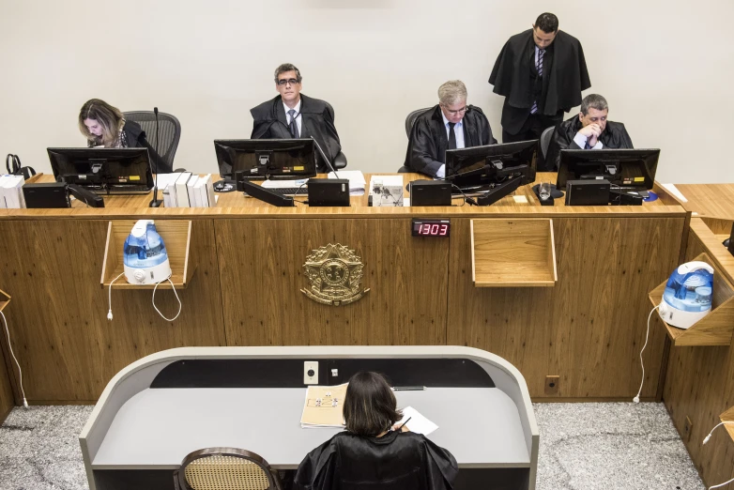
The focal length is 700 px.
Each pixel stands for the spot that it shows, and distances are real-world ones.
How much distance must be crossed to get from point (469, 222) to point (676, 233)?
1.00 meters

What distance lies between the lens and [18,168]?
4.70 metres

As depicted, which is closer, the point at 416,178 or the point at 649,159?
the point at 649,159

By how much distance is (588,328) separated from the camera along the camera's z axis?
362 cm

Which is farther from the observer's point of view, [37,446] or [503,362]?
[37,446]

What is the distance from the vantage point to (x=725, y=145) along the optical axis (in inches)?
250

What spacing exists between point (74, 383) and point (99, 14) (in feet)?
11.6

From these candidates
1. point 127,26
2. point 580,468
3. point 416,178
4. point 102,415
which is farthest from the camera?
point 127,26

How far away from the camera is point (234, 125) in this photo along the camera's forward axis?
6359 mm

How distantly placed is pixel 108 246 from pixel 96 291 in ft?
1.05

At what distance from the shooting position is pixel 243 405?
2.74 meters

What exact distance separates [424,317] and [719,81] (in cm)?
412

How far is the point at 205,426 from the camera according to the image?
2.63m

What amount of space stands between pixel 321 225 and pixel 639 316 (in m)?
1.68

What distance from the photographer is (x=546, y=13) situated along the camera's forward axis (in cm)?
519

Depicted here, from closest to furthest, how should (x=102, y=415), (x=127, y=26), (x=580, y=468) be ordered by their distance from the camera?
1. (x=102, y=415)
2. (x=580, y=468)
3. (x=127, y=26)

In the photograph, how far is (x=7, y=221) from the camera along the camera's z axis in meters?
3.46

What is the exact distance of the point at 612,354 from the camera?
12.1ft

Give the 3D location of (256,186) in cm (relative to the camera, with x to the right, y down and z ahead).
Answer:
(-59, -31, 377)

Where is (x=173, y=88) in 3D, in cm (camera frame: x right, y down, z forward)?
(-171, -138, 620)

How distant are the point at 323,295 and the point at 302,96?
2.02 m

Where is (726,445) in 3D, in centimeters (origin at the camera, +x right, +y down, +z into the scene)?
(150, 84, 294)

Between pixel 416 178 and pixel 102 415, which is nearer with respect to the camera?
pixel 102 415
